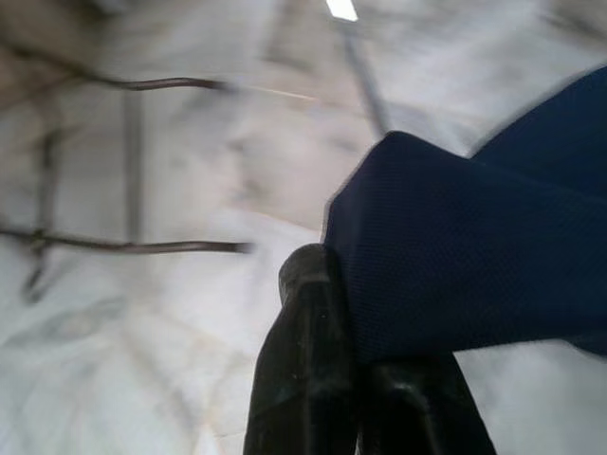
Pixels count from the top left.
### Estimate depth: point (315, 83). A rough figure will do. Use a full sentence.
Seen from the camera, point (315, 83) lies at a depth of 928 millimetres.

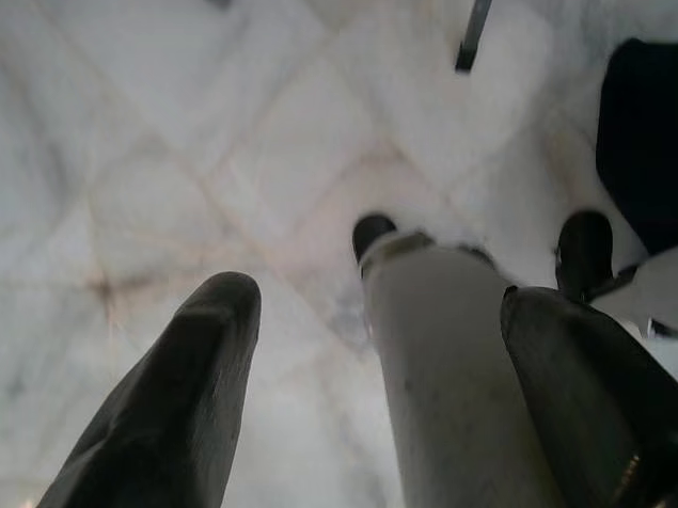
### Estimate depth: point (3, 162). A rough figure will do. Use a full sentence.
Seen from the camera, point (3, 162) lies at a depth of 662 millimetres.

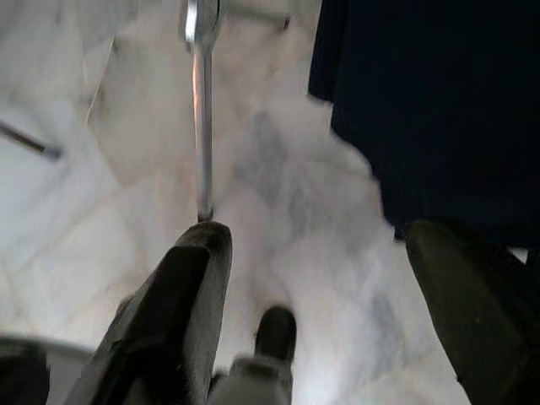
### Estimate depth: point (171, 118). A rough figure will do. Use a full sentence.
Seen from the camera, point (171, 118) lies at a depth of 708 millimetres.

